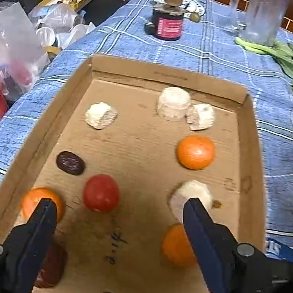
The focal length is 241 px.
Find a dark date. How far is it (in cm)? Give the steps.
Location: (70, 163)
Opposite edges: (57, 155), (84, 171)
Size in the image = sqrt((84 - 57)**2 + (171 - 155)**2) = 31 px
Physical size ~ 2.8 cm
Distance = focal length * physical size / size in the image = 241 * 2.8 / 31 = 21.8 cm
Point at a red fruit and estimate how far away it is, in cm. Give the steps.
Location: (101, 192)
Opposite edges: (83, 189), (120, 197)
Size in the image = sqrt((120 - 83)**2 + (197 - 189)**2) = 38 px
Physical size ~ 2.9 cm
Distance = focal length * physical size / size in the image = 241 * 2.9 / 38 = 18.4 cm
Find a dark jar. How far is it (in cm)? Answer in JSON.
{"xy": [167, 22], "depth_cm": 36.8}
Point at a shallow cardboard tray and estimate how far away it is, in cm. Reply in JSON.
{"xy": [253, 149], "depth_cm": 21.6}
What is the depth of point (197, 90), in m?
0.28
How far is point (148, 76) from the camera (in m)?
0.28
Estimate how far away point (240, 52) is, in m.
0.39
